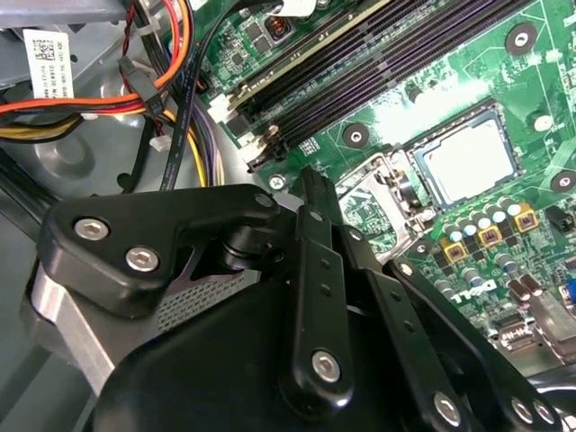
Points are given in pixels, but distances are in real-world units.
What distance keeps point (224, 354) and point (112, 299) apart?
25 millimetres

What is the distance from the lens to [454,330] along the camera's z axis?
0.098 m

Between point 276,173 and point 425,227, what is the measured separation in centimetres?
8.2

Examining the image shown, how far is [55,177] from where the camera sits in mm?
192

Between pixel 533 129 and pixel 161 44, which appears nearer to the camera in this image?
pixel 161 44

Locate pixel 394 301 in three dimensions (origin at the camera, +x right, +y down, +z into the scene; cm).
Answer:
(2.8, 2.3, 9.3)

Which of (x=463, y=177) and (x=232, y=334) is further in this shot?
(x=463, y=177)

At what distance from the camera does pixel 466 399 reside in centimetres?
8.7

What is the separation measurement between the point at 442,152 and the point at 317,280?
0.109 m

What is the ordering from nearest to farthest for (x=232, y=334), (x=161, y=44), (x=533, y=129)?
(x=232, y=334)
(x=161, y=44)
(x=533, y=129)

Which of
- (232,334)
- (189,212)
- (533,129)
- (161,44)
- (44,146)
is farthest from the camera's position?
(44,146)

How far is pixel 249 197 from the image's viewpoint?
11.3cm

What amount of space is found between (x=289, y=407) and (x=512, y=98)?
0.525 feet

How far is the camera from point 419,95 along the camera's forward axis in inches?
6.11

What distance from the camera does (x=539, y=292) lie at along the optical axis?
0.195 meters

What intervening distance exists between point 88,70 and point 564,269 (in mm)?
269

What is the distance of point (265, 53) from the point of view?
0.149 m

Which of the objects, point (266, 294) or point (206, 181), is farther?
point (206, 181)

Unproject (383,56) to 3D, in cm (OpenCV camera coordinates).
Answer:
(3.9, -6.4, 14.4)

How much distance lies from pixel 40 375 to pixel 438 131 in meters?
0.204

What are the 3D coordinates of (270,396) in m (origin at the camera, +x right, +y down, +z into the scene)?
(-0.003, 0.032, 0.061)

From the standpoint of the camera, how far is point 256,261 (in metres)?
0.113

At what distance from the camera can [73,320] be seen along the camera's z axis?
70 millimetres
